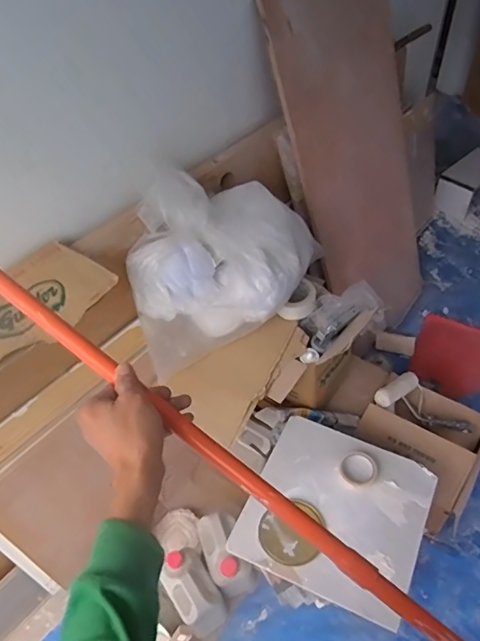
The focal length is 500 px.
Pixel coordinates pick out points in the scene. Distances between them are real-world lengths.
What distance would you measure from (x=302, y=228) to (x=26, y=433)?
890mm

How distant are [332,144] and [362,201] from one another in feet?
0.960

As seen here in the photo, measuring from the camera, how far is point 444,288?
2.287 meters

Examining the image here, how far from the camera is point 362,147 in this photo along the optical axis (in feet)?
5.998

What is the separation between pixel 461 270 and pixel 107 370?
7.222 feet

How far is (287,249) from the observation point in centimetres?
124.6

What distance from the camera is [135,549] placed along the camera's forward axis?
0.388 metres

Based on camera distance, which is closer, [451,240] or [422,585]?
[422,585]

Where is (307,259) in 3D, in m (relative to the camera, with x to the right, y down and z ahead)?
(0.179, -0.159, 1.344)

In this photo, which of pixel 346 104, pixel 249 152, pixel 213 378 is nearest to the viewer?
pixel 213 378

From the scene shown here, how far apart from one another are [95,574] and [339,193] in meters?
1.678

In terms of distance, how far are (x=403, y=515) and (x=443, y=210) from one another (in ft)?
6.231

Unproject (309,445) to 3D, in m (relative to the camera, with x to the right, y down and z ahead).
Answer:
(0.183, 0.330, 1.299)

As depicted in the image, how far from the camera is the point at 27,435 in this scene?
4.018 feet

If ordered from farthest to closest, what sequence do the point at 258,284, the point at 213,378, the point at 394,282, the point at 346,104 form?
1. the point at 394,282
2. the point at 346,104
3. the point at 213,378
4. the point at 258,284

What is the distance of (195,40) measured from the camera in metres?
1.311

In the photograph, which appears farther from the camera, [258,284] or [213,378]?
[213,378]

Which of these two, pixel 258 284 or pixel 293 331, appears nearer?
pixel 258 284

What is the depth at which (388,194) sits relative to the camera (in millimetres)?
2041

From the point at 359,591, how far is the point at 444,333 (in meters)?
1.220

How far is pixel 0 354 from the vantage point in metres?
0.958

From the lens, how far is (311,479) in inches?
48.90

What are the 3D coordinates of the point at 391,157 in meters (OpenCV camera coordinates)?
(0.593, -0.631, 1.994)
